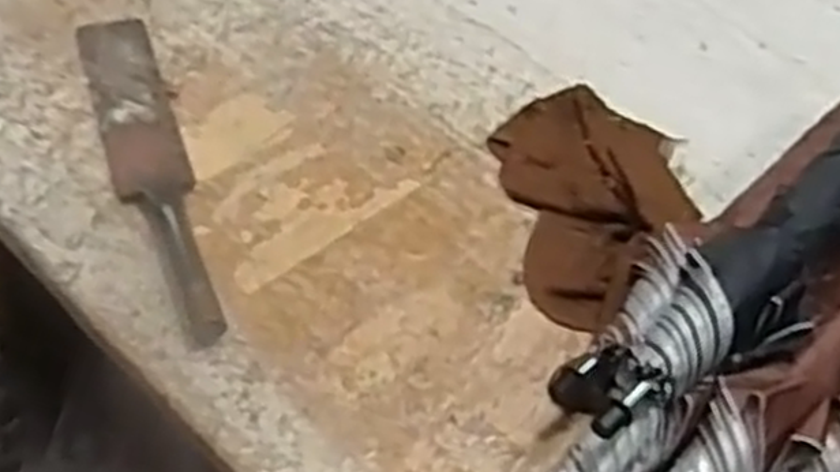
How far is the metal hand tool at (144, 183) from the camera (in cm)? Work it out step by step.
Edges: (105, 22), (204, 348)
Physical span across the line of sight ≈ 22.1 cm
Span in pixels = √((204 − 105)² + (348 − 22)²) = 341 px
Focal length ≈ 1040 px
Distance = focal length × physical span / span in pixels = 1040 × 22.1 / 341 = 67.4 cm
